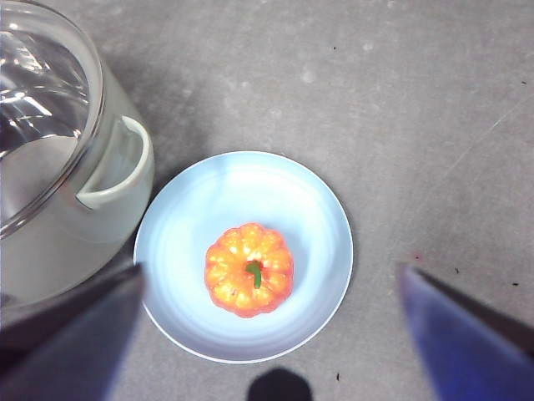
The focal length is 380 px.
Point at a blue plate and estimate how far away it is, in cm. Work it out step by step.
Position in the image: (230, 190)
Endpoints: (223, 155), (266, 359)
Size in the image = sqrt((266 - 223)**2 + (359 - 155)**2) = 208 px
Physical size ~ 19.8 cm
Depth = focal length * physical size / size in the image = 380 * 19.8 / 208 = 36.2 cm
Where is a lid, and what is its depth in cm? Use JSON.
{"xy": [51, 70], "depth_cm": 35.1}
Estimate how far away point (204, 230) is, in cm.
37.7
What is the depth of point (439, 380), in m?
0.107
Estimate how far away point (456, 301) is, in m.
0.101
